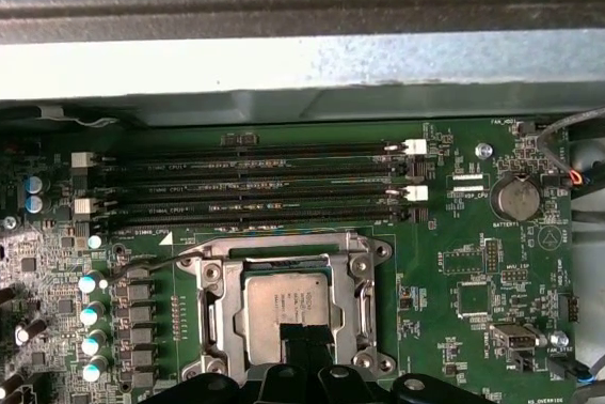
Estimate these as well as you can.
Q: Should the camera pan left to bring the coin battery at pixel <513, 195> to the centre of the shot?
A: no
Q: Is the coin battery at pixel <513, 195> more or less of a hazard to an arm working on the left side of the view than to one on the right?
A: less
